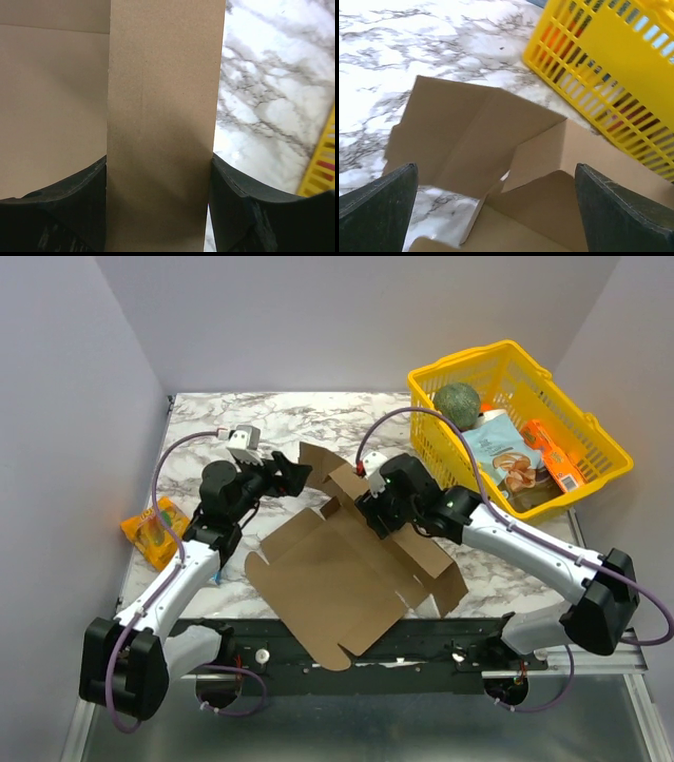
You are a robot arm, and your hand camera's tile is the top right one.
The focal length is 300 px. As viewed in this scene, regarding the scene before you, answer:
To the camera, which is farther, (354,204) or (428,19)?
(428,19)

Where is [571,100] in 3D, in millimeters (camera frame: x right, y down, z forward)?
(119, -45, 541)

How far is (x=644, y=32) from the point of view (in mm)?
395

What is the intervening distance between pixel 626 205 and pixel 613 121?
44.9 centimetres

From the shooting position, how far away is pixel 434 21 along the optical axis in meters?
0.523

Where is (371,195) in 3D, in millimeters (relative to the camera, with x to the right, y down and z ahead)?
(-46, 24, 101)

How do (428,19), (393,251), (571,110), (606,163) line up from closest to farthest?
(393,251), (606,163), (428,19), (571,110)

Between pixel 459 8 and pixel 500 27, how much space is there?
0.086m

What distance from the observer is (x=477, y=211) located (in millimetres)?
357

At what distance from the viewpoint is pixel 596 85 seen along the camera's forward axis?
49.5 centimetres

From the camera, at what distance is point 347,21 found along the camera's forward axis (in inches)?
17.39

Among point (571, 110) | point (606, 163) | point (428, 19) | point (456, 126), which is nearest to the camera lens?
point (606, 163)

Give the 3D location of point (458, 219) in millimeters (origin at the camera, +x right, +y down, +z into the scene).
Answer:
(-60, 114, 359)

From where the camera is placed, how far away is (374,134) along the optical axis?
14.54 inches

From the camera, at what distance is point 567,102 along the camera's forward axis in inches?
22.02

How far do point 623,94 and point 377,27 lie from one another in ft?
1.308

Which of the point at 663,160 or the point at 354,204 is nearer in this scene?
the point at 354,204

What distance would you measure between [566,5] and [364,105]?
317 mm

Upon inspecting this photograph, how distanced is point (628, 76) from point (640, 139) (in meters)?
0.122

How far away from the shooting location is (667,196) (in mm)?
251

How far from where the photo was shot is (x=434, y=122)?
0.836ft

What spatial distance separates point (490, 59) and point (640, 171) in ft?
1.161
